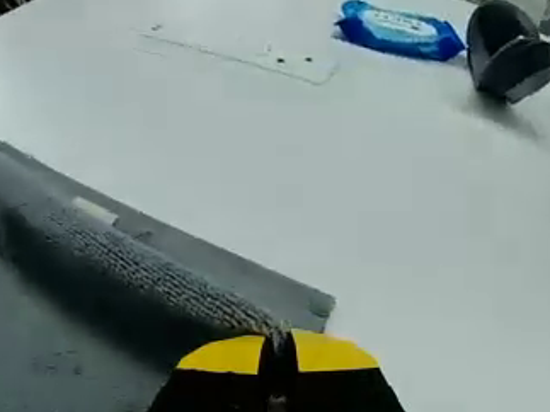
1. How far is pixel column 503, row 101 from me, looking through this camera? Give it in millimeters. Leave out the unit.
369
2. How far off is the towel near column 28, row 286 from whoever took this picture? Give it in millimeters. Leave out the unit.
177
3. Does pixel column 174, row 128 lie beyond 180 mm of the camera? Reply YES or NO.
YES
